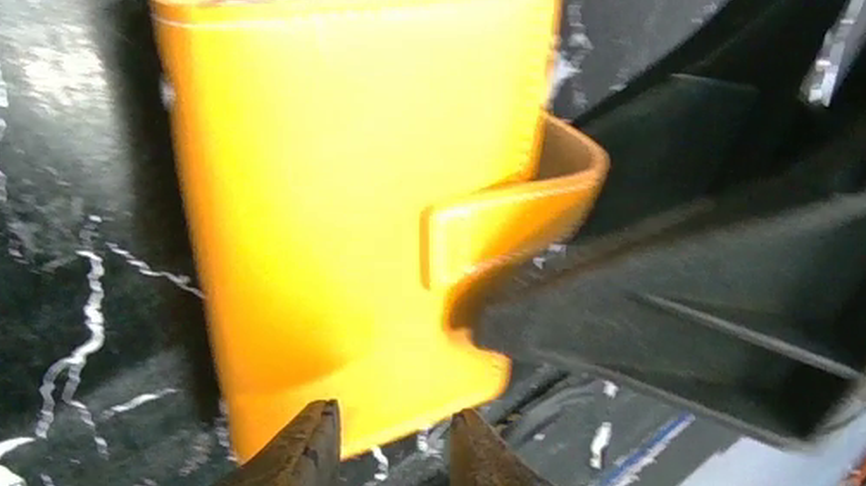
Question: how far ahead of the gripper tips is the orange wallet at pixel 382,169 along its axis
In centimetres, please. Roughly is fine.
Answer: 3 centimetres in the pointing direction.

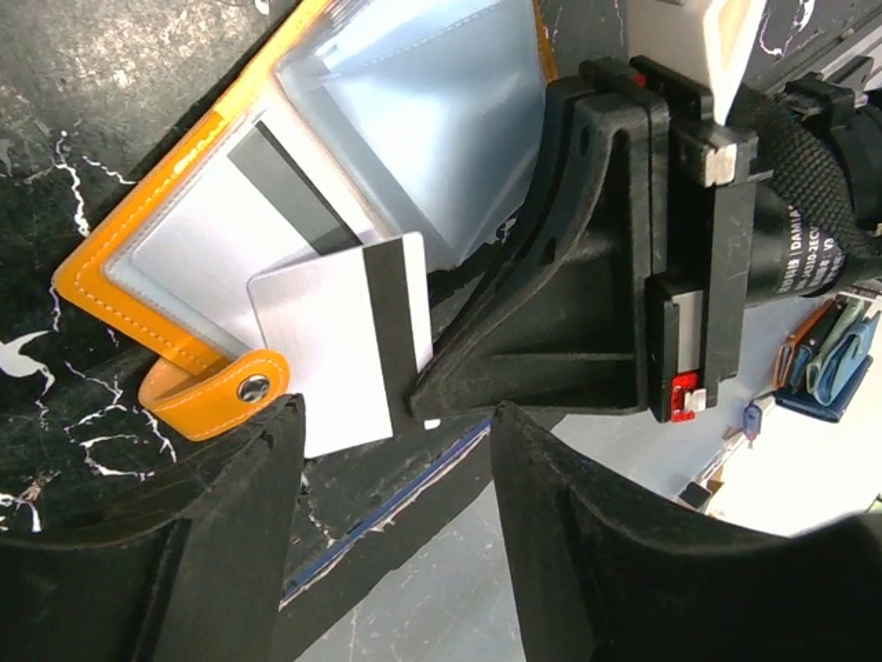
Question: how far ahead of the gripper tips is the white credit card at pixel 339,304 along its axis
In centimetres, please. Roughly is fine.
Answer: 4 centimetres in the pointing direction.

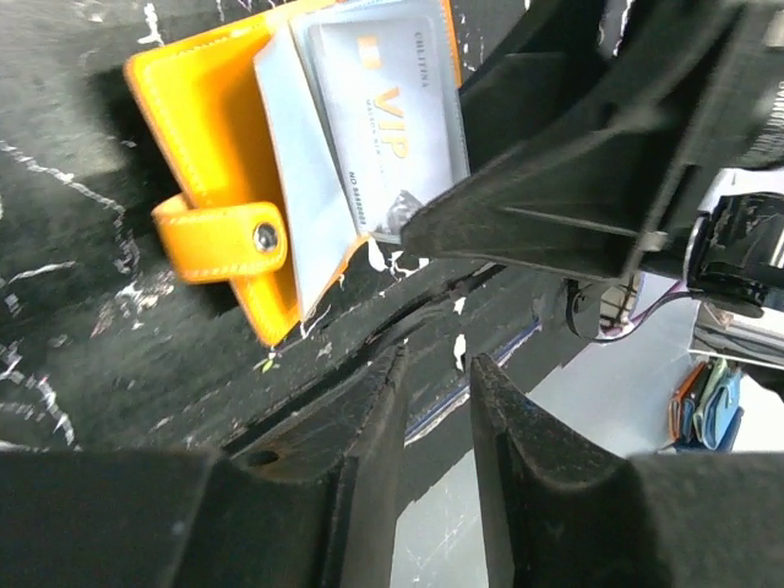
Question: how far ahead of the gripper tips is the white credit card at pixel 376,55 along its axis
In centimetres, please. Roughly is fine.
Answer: 12 centimetres in the pointing direction.

